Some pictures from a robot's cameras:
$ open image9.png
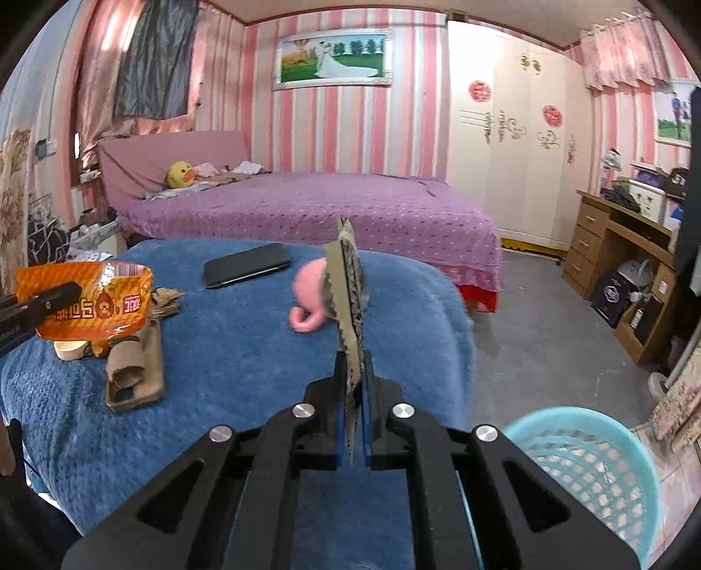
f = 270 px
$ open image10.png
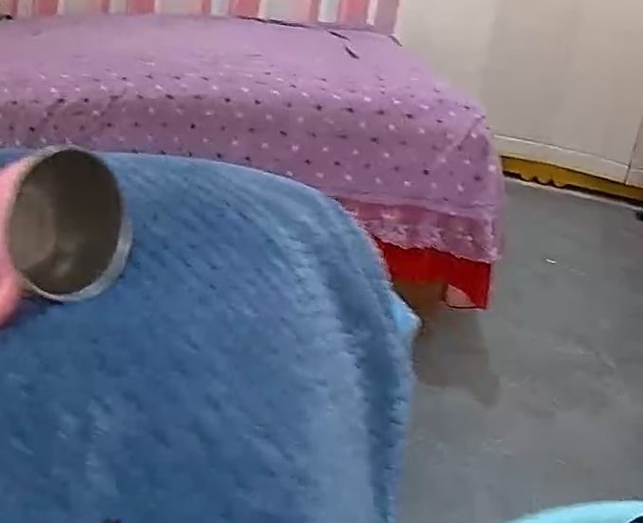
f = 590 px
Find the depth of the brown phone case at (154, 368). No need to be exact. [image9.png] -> 9 inches.
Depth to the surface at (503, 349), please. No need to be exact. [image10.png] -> 49 inches.
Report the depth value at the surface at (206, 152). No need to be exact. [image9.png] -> 82 inches.
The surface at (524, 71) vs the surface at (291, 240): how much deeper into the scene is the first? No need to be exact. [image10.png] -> 75 inches.
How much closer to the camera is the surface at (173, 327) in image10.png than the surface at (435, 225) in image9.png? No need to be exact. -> 27 inches.
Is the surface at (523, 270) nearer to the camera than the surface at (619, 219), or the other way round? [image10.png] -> The surface at (523, 270).
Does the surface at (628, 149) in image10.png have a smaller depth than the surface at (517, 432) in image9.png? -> Nope.
